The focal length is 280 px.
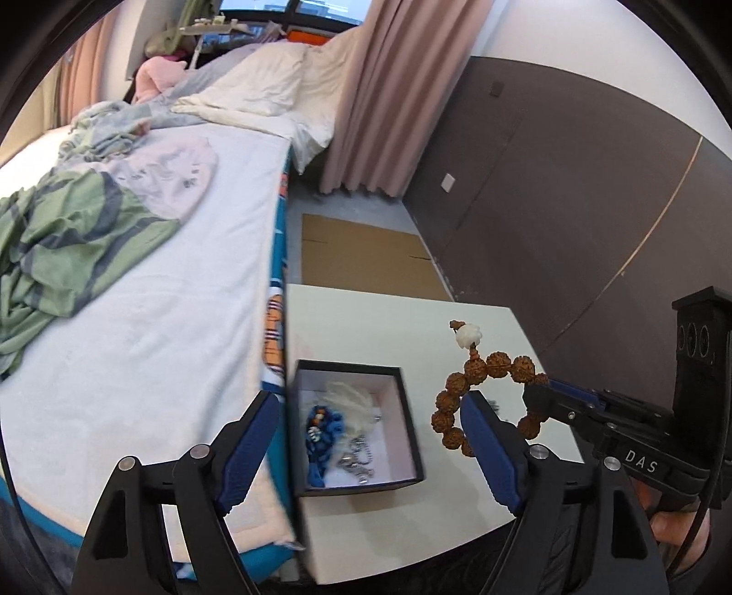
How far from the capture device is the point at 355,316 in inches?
15.21

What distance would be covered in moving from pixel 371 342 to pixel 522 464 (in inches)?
11.90

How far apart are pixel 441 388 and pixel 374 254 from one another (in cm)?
103.8

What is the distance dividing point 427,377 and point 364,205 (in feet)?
4.914

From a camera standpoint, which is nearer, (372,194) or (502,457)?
(502,457)

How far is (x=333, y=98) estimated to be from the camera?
46.96 inches

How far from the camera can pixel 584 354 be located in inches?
25.52

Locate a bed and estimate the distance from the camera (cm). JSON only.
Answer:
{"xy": [160, 298], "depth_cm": 28.5}

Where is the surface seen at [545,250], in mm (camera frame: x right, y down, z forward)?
(612, -235, 813)

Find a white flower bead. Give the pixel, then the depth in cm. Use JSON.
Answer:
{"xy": [469, 335], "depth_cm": 19.2}

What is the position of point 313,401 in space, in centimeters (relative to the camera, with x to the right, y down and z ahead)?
(-5.6, 8.6, 27.7)

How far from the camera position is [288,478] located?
23.0cm

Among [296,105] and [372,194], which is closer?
[296,105]

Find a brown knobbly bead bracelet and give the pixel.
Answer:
[476, 380]

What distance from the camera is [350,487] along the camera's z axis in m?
0.186

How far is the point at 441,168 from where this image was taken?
4.634 feet

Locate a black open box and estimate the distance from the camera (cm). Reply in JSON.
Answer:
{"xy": [403, 409], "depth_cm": 25.6}

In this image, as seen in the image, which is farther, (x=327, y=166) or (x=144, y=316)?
(x=327, y=166)

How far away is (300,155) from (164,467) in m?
1.121

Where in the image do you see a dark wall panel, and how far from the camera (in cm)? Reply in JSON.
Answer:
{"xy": [572, 183], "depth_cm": 67.8}

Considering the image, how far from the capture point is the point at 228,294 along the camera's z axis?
1.083ft

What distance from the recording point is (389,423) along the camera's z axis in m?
0.273

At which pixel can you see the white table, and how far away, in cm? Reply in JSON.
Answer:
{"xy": [366, 321], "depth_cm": 38.8}
